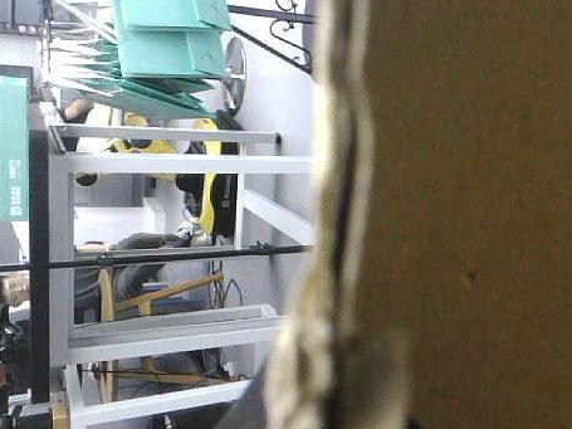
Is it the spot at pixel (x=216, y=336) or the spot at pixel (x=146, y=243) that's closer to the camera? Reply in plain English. Should be the spot at pixel (x=216, y=336).
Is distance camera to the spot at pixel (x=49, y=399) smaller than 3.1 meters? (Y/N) Y
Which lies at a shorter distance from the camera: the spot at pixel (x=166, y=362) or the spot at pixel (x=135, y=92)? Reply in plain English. The spot at pixel (x=135, y=92) is nearer.
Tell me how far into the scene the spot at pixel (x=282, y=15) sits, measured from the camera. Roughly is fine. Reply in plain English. 2.4 meters from the camera.
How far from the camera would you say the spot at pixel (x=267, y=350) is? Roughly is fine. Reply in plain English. 2.7 meters or so.
